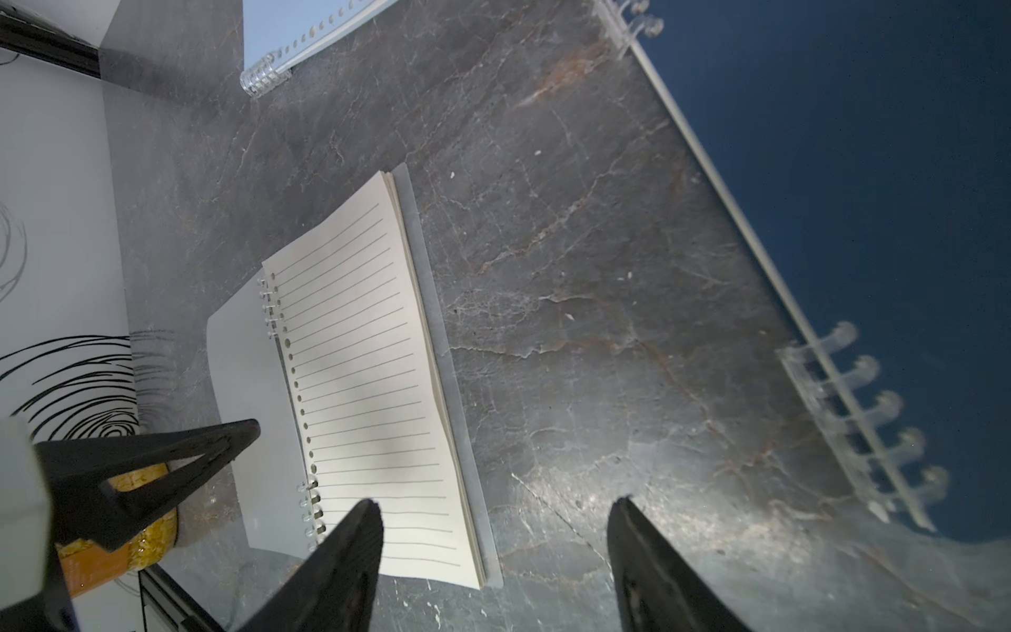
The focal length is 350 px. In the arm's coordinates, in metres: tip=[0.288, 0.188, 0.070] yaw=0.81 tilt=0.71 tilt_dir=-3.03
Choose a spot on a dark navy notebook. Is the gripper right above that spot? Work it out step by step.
Dark navy notebook: at (875, 191)
Spot straight below the gripper: (579, 440)
Error right in the image: about 0.083 m
Error up in the image: about 0.081 m
Image right, in the arm's axes = (cos(yaw), sin(yaw)) = (cos(0.81), sin(0.81)) = (0.689, 0.724)
Image up, in the arm's axes = (-sin(yaw), cos(yaw)) = (-0.724, 0.689)
Move = error right * image right + error up * image up = 0.083 * (0.689, 0.724) + 0.081 * (-0.724, 0.689) = (-0.001, 0.116) m
Goal = tip + move = (0.288, 0.188) + (-0.001, 0.116) = (0.287, 0.304) m
Distance to move = sqrt((-0.001)^2 + 0.116^2) = 0.116 m
Lined up (within 0.02 m)? 0.116 >= 0.02, so no
